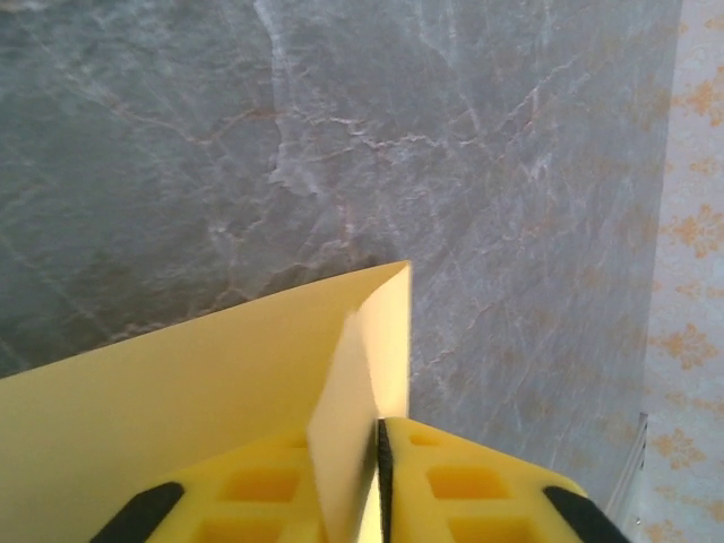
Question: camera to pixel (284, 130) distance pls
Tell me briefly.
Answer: The camera is 9.0 cm from pixel (284, 130).

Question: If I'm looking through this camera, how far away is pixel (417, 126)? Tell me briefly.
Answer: Pixel (417, 126) sits about 12.4 cm away.

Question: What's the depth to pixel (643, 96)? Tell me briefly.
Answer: About 33.7 cm from the camera.

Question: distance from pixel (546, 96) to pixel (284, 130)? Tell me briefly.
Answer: roughly 14.9 cm

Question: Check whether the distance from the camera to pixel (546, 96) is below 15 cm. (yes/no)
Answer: No

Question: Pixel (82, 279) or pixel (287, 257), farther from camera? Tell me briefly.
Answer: Pixel (287, 257) is deeper.

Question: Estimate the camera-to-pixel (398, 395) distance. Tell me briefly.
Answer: Approximately 13.0 cm.

